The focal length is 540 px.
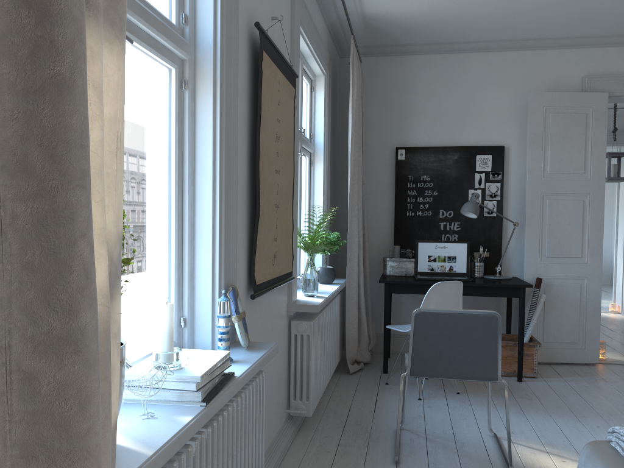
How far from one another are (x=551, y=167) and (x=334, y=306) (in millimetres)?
2292

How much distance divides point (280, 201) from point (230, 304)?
0.89m

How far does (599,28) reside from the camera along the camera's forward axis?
14.4 ft

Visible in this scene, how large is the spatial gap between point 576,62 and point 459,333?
10.8 feet

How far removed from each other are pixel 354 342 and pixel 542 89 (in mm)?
2755

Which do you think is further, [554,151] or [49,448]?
[554,151]

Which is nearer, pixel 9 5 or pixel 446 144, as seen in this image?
pixel 9 5

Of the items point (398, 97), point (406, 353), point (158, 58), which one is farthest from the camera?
point (398, 97)

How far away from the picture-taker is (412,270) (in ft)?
15.2

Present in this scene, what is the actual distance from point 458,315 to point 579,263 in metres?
2.60

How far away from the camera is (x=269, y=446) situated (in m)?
2.69

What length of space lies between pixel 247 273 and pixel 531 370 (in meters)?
2.97

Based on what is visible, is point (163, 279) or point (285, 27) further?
point (285, 27)

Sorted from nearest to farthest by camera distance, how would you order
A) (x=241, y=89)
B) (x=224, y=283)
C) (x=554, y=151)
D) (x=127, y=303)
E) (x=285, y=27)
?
(x=127, y=303) → (x=224, y=283) → (x=241, y=89) → (x=285, y=27) → (x=554, y=151)

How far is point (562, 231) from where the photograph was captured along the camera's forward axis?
4.64m

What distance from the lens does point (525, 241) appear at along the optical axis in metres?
4.65

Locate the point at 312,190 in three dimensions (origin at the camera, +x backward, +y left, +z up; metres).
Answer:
(-4.22, -0.01, 0.42)

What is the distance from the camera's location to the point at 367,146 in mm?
5038

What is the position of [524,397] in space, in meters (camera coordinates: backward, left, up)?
(-3.81, -1.50, -1.08)

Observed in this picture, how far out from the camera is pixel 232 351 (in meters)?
1.90

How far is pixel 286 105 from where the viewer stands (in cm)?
273

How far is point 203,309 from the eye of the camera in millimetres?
1880

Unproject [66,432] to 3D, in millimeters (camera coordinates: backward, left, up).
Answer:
(-613, 278, -215)
